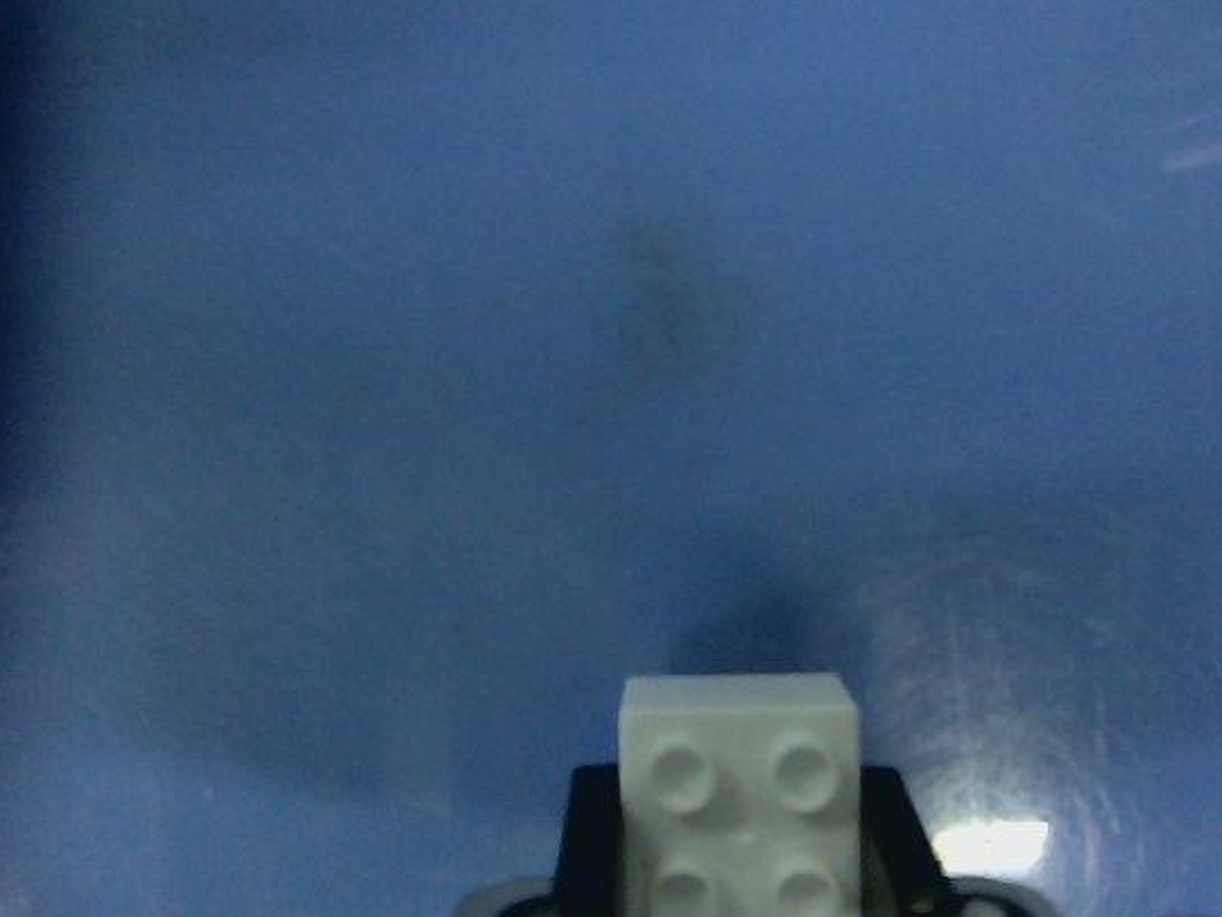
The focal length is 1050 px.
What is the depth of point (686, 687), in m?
0.151
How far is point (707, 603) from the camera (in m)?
0.169
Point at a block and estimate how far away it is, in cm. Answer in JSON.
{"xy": [736, 766], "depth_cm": 14.0}
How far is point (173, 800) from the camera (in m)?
0.164
